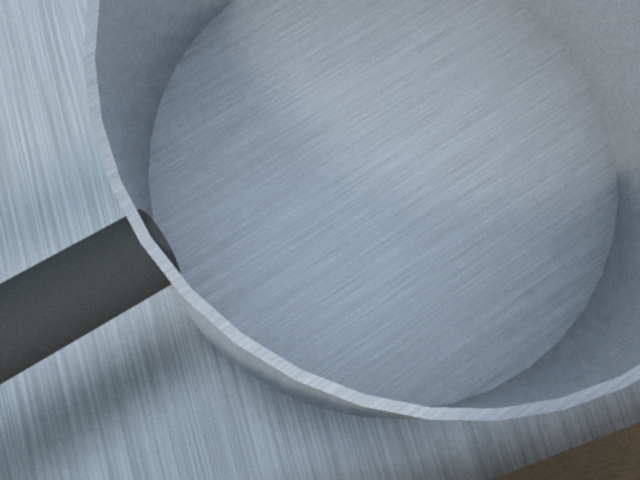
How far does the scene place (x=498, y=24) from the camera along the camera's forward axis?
1.203ft

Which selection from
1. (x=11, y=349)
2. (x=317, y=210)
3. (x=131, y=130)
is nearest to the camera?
(x=11, y=349)

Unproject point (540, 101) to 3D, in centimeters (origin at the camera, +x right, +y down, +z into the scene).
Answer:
(9.1, -5.7, 36.1)

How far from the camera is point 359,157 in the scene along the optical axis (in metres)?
0.35

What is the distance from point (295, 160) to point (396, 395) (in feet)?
0.32

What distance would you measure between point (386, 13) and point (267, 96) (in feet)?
0.20

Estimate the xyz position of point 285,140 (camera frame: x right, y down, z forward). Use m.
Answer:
(-0.014, -0.039, 0.347)

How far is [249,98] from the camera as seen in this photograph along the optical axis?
349 millimetres

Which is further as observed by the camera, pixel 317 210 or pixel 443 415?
pixel 317 210

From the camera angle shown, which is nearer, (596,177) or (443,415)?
(443,415)

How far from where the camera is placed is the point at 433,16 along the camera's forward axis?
1.196ft

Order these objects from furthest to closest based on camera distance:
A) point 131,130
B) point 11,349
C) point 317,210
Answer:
point 317,210 > point 131,130 > point 11,349

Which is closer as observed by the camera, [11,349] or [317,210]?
[11,349]

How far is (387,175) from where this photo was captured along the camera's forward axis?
348 mm

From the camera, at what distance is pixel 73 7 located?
1.166 feet

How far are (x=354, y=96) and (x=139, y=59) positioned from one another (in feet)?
0.31

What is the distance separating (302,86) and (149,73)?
0.07m

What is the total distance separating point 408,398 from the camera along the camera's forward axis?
1.079 ft

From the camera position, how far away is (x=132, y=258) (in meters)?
0.22

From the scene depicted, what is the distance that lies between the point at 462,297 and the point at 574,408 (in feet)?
0.20

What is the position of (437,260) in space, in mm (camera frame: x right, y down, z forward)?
(46, 8, 342)

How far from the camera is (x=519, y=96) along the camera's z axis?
0.36 m

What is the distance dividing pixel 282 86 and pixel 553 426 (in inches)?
6.68
